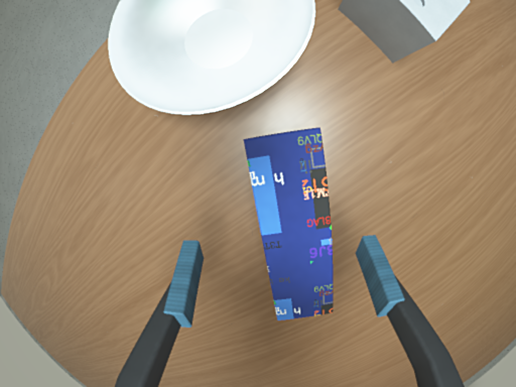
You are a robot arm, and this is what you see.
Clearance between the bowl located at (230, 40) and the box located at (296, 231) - 20 millimetres
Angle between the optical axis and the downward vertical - 16 deg
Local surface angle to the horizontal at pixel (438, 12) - 0 deg
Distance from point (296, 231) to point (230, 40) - 151 millimetres
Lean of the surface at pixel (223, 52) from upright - 90 deg
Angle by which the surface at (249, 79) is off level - 45 deg
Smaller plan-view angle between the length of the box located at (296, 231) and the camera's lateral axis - 80 deg
